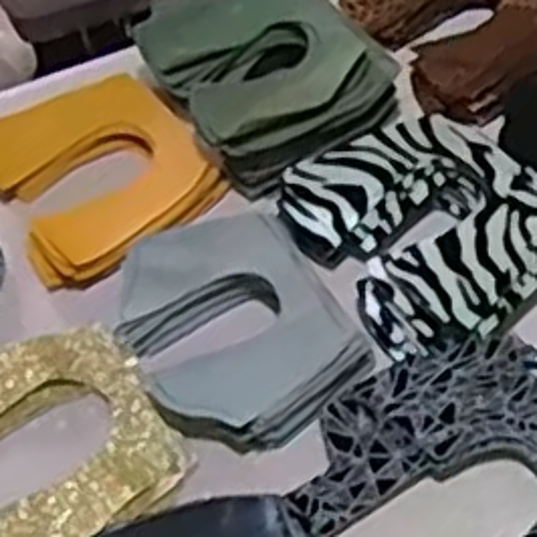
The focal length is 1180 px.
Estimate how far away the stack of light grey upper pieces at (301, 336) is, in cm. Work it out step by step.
Edges: (146, 239), (291, 440)
True size ≈ 15.2 cm
Size in the image = √((291 - 146)² + (440 - 239)²) = 248 px
Depth = focal length × true size / size in the image = 1180 × 15.2 / 248 = 72.3 cm
